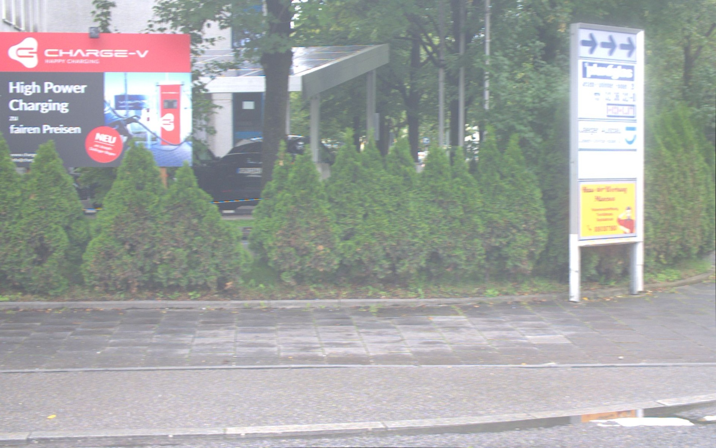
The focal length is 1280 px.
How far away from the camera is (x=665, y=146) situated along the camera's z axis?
14467 mm

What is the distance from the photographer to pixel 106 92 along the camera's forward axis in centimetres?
1348

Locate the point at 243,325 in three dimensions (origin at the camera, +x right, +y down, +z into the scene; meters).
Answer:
(-1.02, 0.95, 11.59)

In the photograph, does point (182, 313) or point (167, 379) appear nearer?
point (167, 379)

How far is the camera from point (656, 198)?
14179 millimetres

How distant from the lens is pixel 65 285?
491 inches

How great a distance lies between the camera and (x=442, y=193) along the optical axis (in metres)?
12.9

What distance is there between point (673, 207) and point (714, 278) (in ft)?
4.33

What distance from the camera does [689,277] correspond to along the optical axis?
14684 mm

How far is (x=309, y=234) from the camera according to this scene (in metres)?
12.6

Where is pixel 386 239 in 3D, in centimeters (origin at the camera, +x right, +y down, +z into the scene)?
(31, 20, 1272)

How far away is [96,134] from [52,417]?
224 inches

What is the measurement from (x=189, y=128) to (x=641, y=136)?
4.81 m

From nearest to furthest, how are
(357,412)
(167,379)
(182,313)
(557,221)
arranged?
1. (357,412)
2. (167,379)
3. (182,313)
4. (557,221)

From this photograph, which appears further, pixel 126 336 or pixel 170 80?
pixel 170 80

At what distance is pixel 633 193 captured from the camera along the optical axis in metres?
13.5

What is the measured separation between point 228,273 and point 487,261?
2634 mm

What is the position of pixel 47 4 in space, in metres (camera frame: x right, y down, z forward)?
(-8.17, -5.66, 33.90)

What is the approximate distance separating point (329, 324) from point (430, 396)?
312cm

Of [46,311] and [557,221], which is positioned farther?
[557,221]

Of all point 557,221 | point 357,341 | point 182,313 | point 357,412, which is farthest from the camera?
point 557,221

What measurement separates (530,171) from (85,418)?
6.38m

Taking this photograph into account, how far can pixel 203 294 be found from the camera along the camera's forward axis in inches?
499
